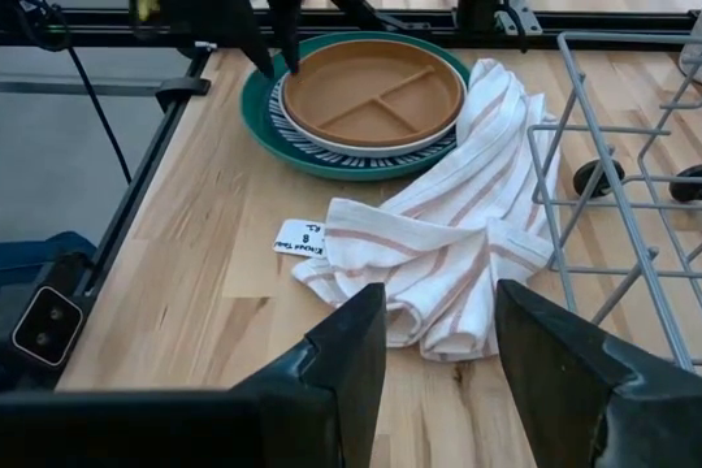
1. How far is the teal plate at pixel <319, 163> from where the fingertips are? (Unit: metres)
The teal plate at pixel <319, 163> is 0.299 m away.
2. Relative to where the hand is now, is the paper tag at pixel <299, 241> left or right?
Hmm, left.
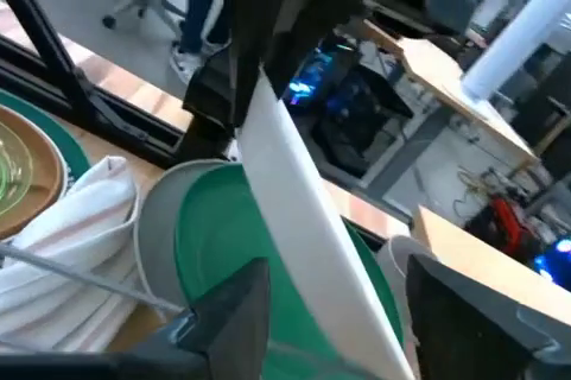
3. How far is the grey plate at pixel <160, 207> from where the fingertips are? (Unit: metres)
The grey plate at pixel <160, 207> is 0.252 m away.
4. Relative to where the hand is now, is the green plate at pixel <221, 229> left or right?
Hmm, left.
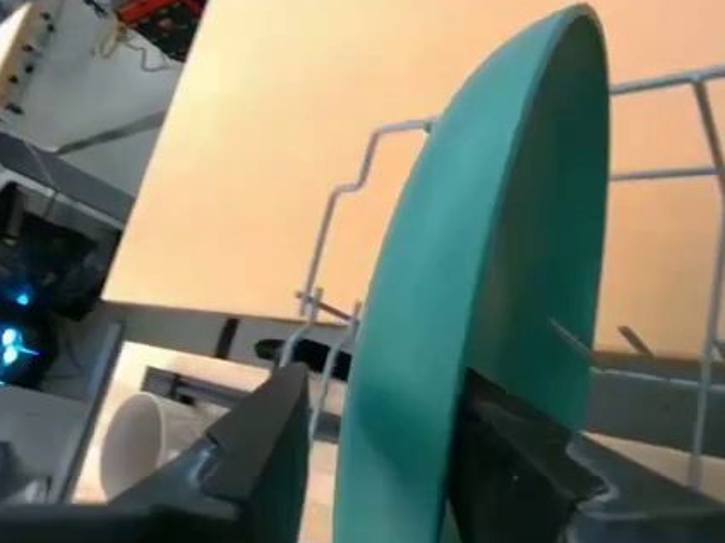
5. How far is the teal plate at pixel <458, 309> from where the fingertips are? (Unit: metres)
The teal plate at pixel <458, 309> is 0.027 m away.
